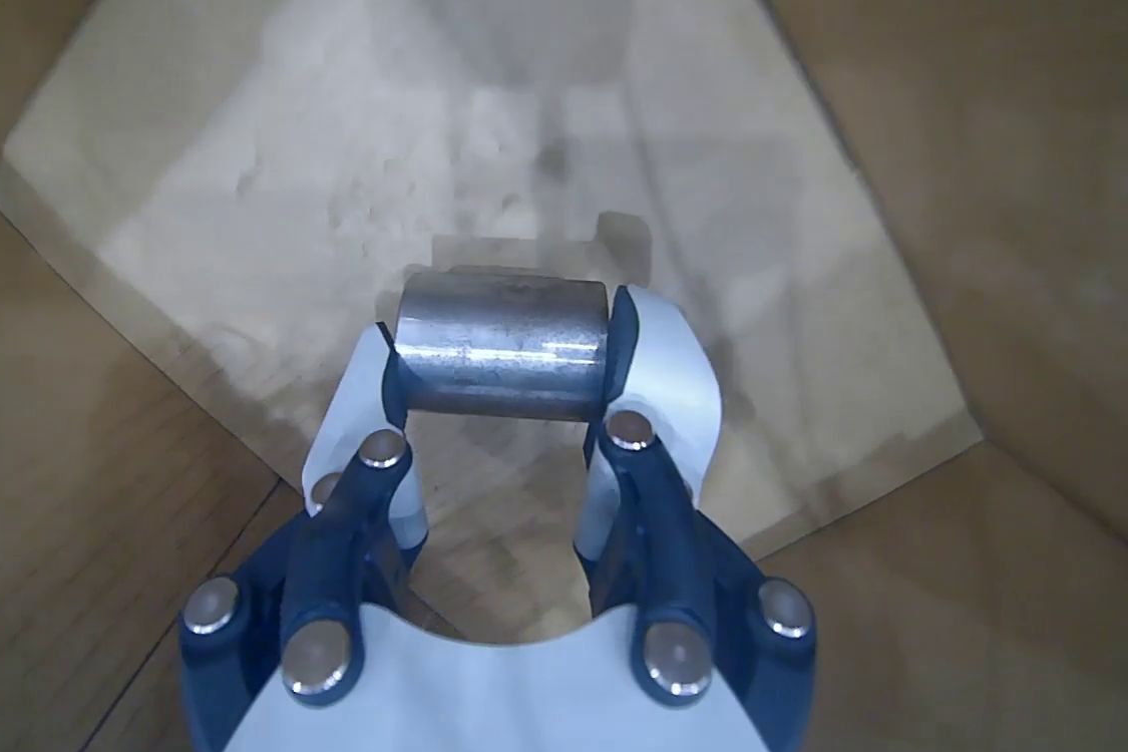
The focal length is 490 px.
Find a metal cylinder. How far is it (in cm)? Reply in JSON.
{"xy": [482, 343], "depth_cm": 10.8}
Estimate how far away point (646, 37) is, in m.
0.125
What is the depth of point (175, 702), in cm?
11.8
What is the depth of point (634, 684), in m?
0.055
